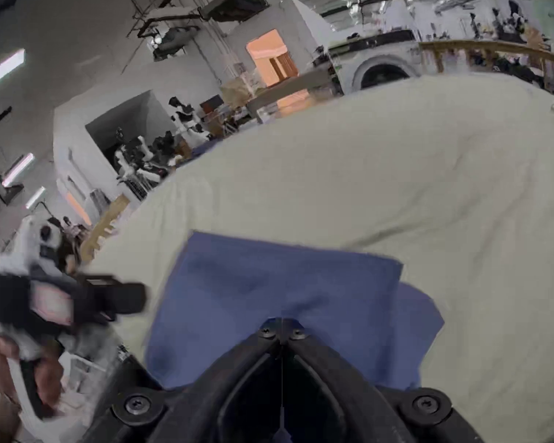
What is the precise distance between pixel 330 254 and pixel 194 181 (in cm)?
64.8

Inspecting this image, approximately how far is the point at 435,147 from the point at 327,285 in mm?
270

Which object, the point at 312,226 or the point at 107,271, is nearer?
the point at 312,226

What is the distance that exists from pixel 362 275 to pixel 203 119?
583.5 centimetres

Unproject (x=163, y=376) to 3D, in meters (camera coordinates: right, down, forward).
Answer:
(-0.126, 0.168, 0.163)

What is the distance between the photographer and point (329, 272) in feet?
0.584

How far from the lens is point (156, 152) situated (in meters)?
4.283

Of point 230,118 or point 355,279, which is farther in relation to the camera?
point 230,118

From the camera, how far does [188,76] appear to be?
14.889ft

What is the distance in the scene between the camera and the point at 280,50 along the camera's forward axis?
4.781 metres

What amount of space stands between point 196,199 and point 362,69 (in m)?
1.259

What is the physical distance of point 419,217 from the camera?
0.178m

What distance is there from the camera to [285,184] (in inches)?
14.16

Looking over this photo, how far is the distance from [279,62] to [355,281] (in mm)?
6848

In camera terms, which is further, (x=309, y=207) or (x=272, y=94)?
(x=272, y=94)

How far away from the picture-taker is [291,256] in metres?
0.210

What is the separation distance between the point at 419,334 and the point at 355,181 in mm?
215

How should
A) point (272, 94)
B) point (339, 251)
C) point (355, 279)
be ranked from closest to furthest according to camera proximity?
point (355, 279), point (339, 251), point (272, 94)

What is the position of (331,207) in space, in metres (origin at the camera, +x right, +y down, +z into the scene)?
(0.068, -0.019, 0.257)

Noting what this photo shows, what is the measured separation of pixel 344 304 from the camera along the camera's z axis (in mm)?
151

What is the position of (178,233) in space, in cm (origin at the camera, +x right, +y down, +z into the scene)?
(-21.4, 2.4, 42.3)

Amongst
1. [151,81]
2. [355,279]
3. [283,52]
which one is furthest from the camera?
[283,52]

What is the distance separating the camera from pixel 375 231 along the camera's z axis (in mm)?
194
